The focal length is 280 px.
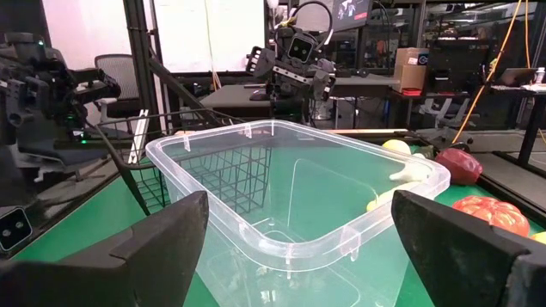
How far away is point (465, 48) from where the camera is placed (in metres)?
2.26

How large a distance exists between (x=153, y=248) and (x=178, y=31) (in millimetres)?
3966

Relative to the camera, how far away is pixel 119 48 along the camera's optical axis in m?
3.41

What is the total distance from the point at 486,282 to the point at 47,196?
625 millimetres

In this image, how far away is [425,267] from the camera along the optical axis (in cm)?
8.7

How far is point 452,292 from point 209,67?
3.84 m

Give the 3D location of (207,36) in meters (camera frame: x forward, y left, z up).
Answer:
(3.526, 0.821, 1.469)

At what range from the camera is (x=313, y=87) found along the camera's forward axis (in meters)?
0.56

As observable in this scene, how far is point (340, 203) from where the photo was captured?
0.972 feet

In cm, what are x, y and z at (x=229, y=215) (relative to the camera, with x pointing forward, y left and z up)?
(16.0, 2.5, -3.5)

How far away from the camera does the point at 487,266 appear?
6.4 centimetres

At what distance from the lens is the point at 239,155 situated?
34.9 centimetres

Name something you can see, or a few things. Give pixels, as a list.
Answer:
- black office chair (109,67)

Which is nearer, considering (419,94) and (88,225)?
(88,225)

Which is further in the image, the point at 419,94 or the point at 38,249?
the point at 419,94

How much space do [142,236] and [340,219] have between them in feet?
0.87

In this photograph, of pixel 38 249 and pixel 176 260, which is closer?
pixel 176 260

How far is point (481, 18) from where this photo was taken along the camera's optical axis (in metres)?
2.70
